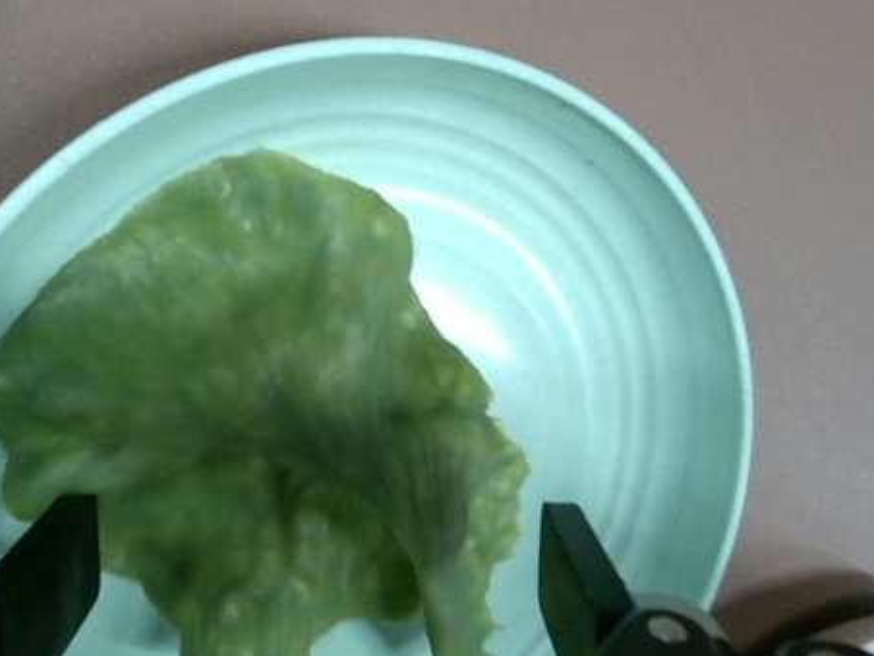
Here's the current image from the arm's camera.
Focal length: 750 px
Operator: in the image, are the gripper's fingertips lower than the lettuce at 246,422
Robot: yes
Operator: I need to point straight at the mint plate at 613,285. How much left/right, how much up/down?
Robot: 0.073m to the right / 0.052m up
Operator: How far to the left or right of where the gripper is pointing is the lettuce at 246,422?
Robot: 0.014m to the left
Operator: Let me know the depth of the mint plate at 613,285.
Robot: approximately 0.190m
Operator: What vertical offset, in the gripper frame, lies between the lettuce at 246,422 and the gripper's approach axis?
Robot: 0.030m up
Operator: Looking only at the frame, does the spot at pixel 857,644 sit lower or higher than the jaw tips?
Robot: lower
